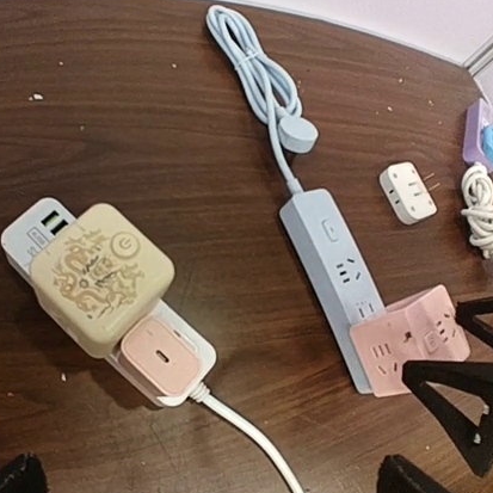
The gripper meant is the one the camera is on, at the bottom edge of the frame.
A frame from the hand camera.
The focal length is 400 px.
Prompt: Please tell me the depth of the plug @ (405, 190) as seen from the camera. I need it in metres. Digits only.
Response: 0.383

Prompt: How big is the sideways gap from the hand to the plug @ (405, 190), and which way in metres? Digits only. Positive means right.
Response: 0.204

Prompt: What's the approach distance from the fingertips to the white power strip @ (312, 220) in metres? Digits only.
Response: 0.242

Prompt: lateral offset of the white power strip @ (312, 220) from the end effector's fingertips. I need it in metres. Digits only. Count right as positive.
Response: 0.081

